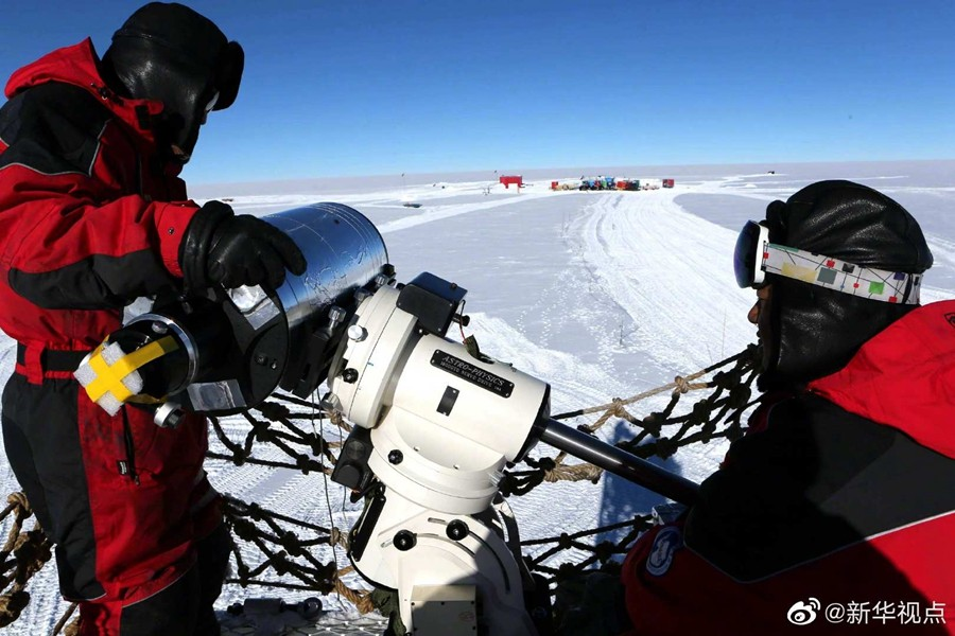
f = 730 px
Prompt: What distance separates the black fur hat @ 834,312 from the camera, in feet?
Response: 4.0

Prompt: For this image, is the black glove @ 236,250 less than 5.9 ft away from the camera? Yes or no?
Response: yes

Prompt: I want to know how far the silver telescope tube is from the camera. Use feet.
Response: 4.4

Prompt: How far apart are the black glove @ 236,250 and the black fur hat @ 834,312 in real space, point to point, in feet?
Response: 3.2

